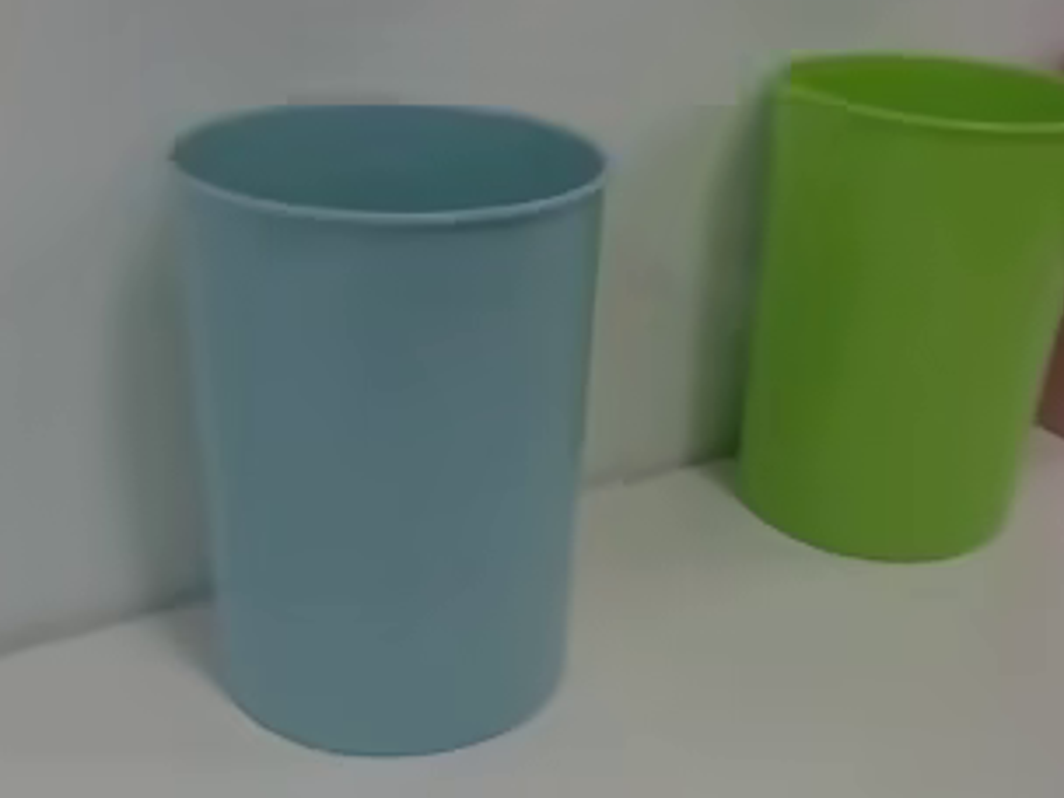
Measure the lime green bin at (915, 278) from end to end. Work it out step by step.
True size ≈ 26.7 cm
Edge pixels: (877, 558), (954, 60)
Size in the image = √((954 − 877)² + (558 − 60)²) = 504 px
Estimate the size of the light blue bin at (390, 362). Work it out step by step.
True size ≈ 26.6 cm
Edge pixels: (388, 106), (388, 754)
Size in the image = 754 − 106 = 648 px
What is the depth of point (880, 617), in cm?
65.8
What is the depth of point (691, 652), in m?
0.628
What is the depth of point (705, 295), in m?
0.735
